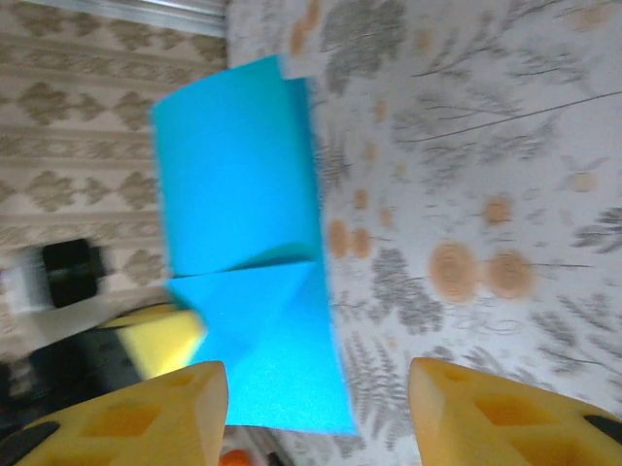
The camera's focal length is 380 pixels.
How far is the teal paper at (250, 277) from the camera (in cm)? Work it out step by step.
Physical size ≈ 19.2 cm
Opposite edges: (221, 73), (272, 427)
Size in the image = √((272 − 221)² + (427 − 73)²) = 358 px
Distance = focal length × physical size / size in the image = 380 × 19.2 / 358 = 20.4 cm
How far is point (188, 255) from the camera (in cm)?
21.1
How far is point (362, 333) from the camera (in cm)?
35.5
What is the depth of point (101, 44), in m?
0.644
